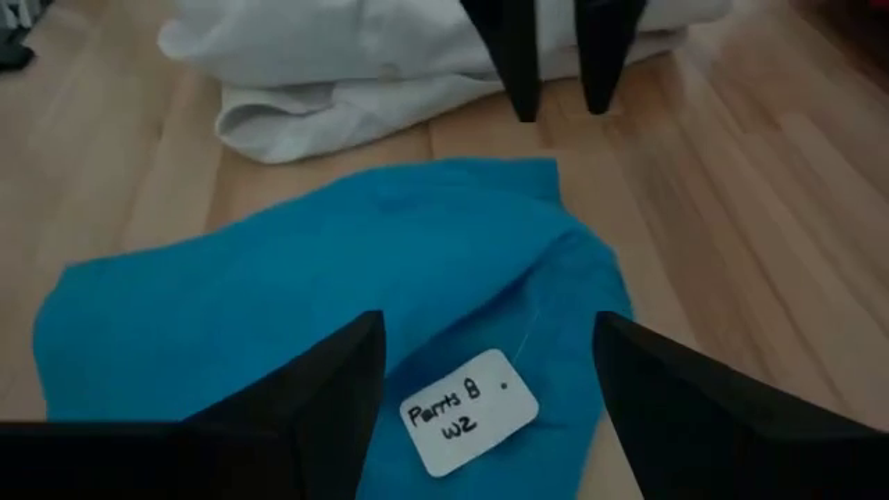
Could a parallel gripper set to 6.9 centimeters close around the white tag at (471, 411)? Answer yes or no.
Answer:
yes
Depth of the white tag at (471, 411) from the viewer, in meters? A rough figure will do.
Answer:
0.18 meters
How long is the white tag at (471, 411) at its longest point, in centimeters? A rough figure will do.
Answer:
5 centimeters
